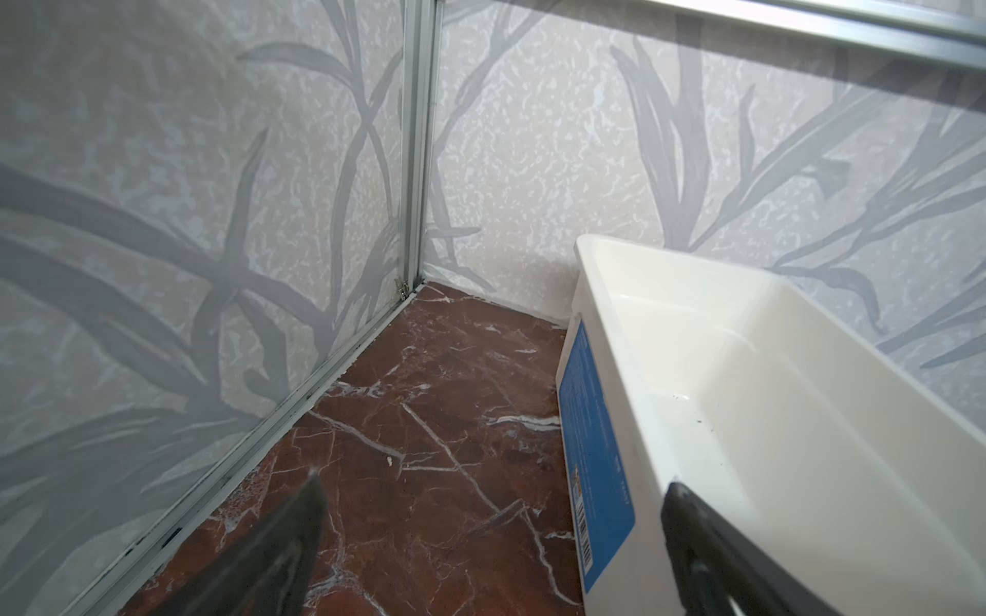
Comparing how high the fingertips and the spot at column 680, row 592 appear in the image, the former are higher.
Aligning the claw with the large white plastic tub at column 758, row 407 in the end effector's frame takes 28.0 cm right and 15.9 cm down.
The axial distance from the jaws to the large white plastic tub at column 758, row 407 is 21.1 cm.
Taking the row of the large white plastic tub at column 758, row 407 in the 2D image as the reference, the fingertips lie below it.
